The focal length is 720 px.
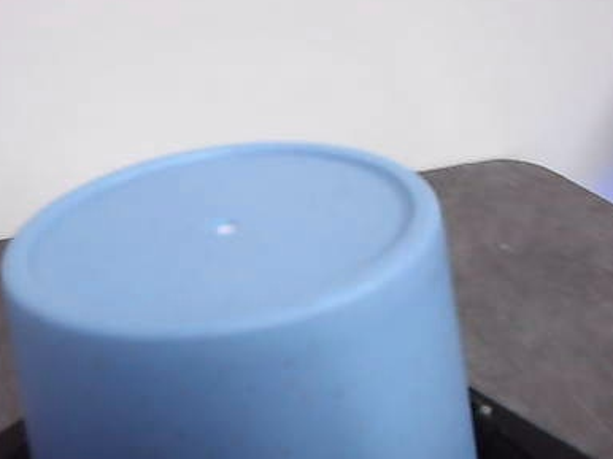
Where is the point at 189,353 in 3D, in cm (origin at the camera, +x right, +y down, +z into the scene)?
(-1.2, 1.3, 7.3)

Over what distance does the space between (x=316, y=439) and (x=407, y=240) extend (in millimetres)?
25

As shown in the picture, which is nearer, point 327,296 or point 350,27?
point 327,296

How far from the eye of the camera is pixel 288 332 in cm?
7.5

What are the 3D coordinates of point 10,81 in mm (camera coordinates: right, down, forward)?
(-234, -117, 568)

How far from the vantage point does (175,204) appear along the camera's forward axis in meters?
0.097

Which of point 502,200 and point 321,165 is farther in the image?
point 502,200

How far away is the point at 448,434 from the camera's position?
0.091m

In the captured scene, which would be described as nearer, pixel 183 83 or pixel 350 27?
pixel 183 83

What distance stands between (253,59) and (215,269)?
59.9cm

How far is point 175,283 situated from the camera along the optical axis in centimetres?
8.1

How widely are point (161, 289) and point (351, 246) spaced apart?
0.90 inches

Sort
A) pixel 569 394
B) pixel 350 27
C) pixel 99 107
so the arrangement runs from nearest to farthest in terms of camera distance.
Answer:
pixel 569 394
pixel 99 107
pixel 350 27

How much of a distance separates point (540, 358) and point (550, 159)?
0.406 metres

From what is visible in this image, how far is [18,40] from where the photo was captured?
0.556 m

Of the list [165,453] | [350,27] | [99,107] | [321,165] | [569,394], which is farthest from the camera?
[350,27]

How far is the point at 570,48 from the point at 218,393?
83.9 cm

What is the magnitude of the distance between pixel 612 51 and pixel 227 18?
475mm

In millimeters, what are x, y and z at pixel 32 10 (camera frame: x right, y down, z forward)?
(-208, -166, 550)

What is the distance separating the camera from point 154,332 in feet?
0.241

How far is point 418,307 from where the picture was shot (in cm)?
8.5

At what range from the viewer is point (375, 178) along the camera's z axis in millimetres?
99

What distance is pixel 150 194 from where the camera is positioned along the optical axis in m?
0.099
